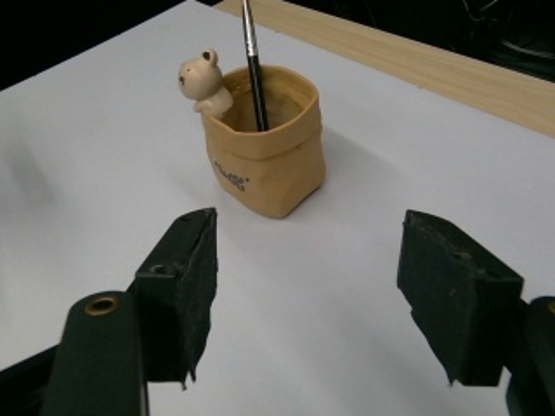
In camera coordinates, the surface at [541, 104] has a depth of 33.3 centimetres.
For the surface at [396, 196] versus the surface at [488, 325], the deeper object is the surface at [396, 196].
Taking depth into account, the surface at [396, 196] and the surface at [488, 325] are 20.0 centimetres apart.
